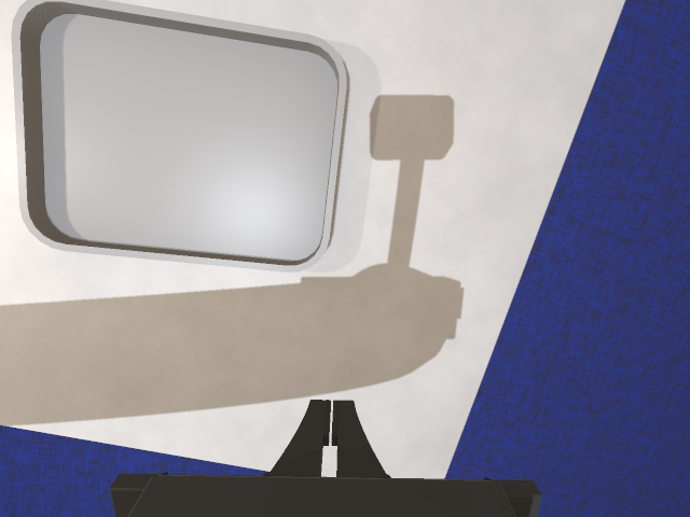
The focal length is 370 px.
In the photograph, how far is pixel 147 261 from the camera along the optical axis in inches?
11.45

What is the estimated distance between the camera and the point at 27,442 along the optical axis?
114.4 centimetres

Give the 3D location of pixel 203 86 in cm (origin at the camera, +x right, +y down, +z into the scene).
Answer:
(-10.3, -12.5, 26.7)

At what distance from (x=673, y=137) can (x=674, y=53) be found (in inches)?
9.53

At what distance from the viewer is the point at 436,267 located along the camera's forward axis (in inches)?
12.35

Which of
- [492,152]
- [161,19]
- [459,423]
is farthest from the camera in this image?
[459,423]

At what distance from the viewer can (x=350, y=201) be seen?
0.971ft

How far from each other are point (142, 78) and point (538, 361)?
1366 millimetres

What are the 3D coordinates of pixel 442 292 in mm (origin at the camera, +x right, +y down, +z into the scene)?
(85, 30, 319)

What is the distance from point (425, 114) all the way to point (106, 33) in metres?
0.236

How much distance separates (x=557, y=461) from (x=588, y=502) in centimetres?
24.0

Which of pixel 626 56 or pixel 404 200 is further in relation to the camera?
pixel 626 56

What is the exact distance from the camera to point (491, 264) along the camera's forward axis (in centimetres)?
31.8

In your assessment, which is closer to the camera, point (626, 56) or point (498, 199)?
point (498, 199)

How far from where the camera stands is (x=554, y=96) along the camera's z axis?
29.4 cm

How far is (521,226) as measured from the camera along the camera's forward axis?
313mm

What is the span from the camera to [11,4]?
0.249 metres

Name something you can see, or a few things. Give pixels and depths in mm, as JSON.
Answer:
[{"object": "tray", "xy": [175, 135], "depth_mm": 271}]
